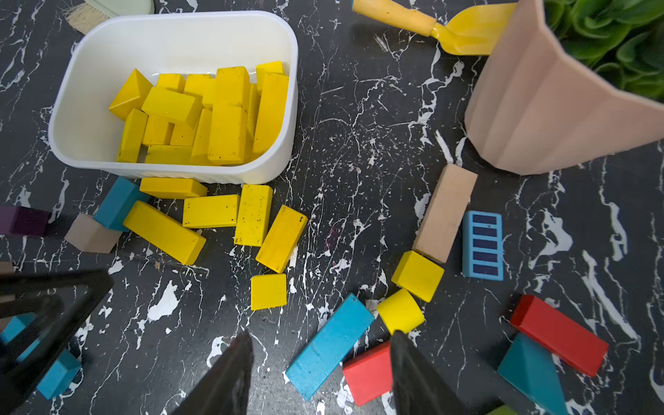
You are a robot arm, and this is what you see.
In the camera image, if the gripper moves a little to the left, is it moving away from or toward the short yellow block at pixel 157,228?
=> Toward
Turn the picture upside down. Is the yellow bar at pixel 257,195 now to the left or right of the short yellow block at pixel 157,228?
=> Left
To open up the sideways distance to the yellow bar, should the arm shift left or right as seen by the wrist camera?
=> Right
